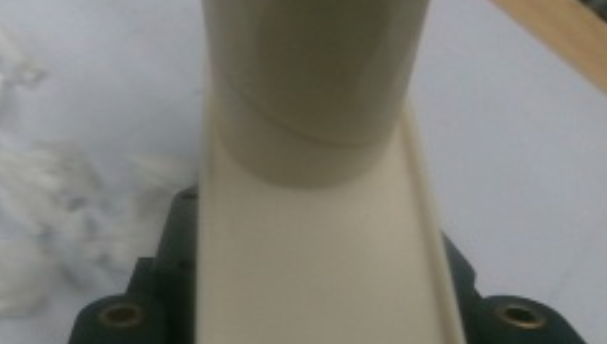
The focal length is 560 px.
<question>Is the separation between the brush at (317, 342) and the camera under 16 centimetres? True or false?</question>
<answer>true</answer>
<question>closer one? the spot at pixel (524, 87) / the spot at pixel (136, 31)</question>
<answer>the spot at pixel (136, 31)</answer>
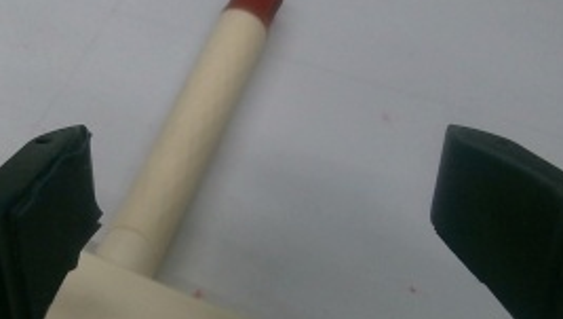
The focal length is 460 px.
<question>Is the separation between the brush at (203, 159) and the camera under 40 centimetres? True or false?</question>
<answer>true</answer>
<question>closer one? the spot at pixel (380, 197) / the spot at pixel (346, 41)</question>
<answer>the spot at pixel (380, 197)</answer>
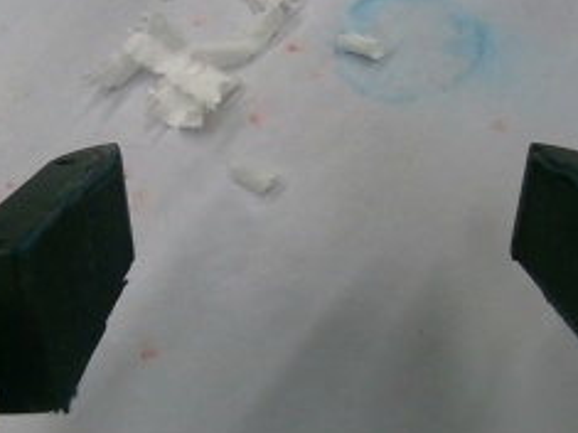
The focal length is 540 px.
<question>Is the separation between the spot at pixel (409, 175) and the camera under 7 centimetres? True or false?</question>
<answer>false</answer>
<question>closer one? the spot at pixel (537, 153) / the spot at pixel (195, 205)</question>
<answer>the spot at pixel (537, 153)</answer>
